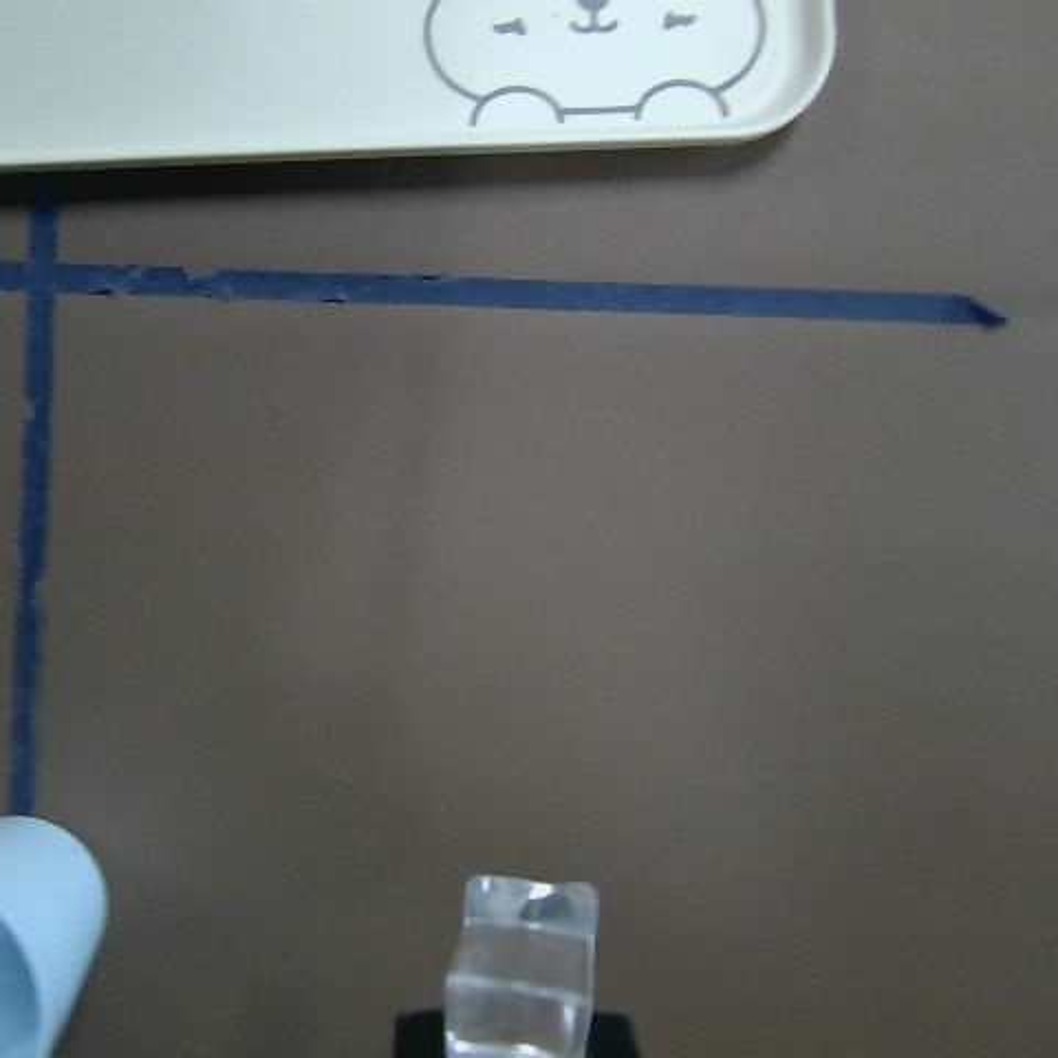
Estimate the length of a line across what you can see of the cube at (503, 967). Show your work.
True size ~ 2.3 cm
Endpoints: (452, 965), (593, 973)
Apparent size = sqrt((593 - 452)**2 + (973 - 965)**2) = 141 px
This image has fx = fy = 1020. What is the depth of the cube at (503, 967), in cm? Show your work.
Depth = focal length * true size / apparent size = 1020 * 2.3 / 141 = 16.6 cm
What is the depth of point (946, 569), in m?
0.337
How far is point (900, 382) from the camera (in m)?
0.338
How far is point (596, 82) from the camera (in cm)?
33.6
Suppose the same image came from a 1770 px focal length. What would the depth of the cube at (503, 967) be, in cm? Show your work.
Depth = focal length * true size / apparent size = 1770 * 2.3 / 141 = 28.9 cm
